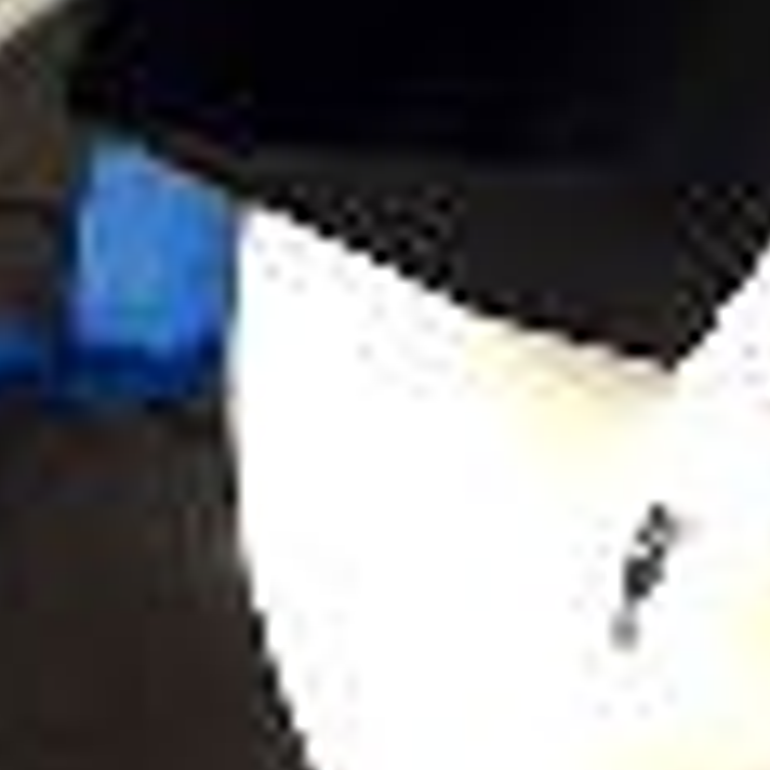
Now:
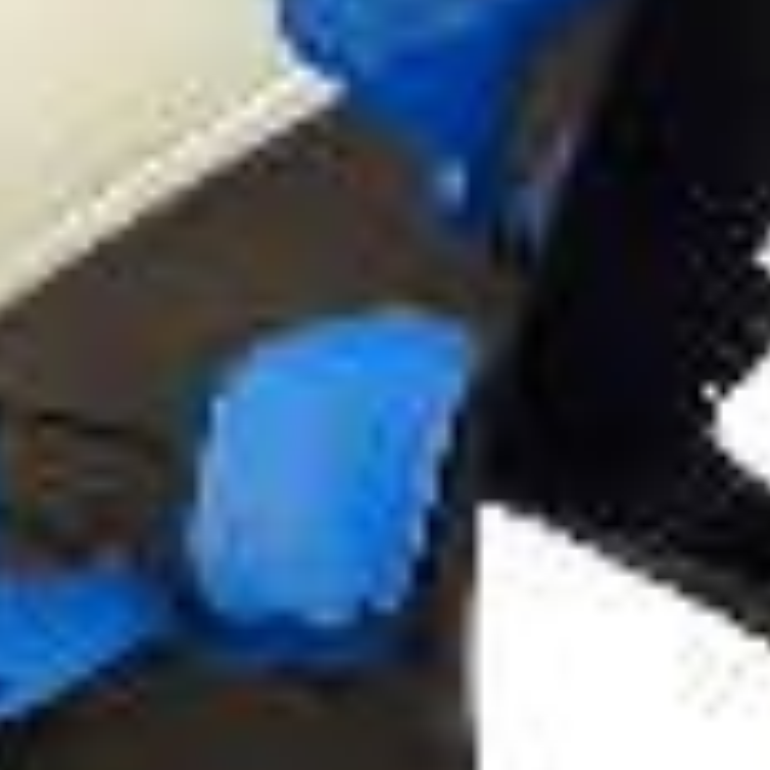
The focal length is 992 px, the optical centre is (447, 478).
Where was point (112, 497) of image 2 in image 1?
[13, 269]
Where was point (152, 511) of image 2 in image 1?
[44, 276]
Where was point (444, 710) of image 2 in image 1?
hidden
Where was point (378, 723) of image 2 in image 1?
hidden
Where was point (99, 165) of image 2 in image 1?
out of view
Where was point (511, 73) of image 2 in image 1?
out of view
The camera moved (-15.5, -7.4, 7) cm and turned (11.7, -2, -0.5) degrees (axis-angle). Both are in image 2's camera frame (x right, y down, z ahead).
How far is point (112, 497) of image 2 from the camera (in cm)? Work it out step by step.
Same point in image 1: (13, 269)
Lens distortion: too large to triangulate
Depth ≈ 259.0 cm
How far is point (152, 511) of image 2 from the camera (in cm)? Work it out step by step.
Same point in image 1: (44, 276)
Lens distortion: too large to triangulate
Depth ≈ 245.9 cm
